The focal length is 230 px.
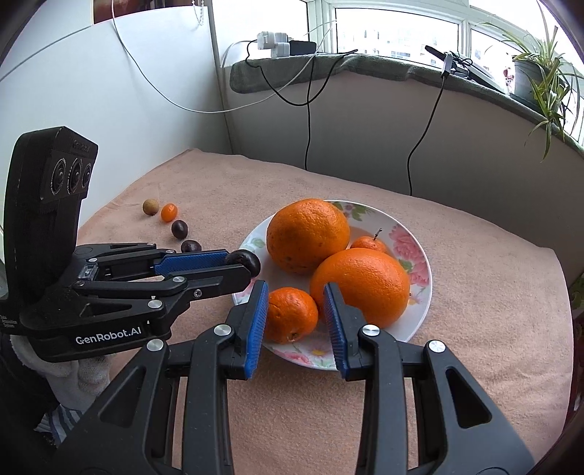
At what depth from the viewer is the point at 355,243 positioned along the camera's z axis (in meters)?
0.204

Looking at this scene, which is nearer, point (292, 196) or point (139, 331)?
point (139, 331)

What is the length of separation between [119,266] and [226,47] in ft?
2.013

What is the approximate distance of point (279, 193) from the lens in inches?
12.77

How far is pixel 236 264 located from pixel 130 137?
422 mm

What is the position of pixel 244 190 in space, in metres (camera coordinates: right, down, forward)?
(-0.074, -0.061, 0.334)

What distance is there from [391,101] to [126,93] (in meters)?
0.518

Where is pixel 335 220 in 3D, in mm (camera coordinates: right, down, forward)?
(34, -8, 177)

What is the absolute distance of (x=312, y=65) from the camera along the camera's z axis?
1.187ft

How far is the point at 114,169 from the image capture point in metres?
0.340

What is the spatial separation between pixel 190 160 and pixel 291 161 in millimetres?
242

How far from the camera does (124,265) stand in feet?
0.406

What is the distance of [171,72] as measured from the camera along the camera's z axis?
35.8cm

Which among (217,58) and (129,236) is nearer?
(129,236)

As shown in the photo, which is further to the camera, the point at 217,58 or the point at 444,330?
the point at 217,58

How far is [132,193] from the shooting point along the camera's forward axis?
37.9 centimetres

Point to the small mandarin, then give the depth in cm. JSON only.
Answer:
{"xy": [291, 314], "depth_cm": 13.4}

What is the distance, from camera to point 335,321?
3.44 inches
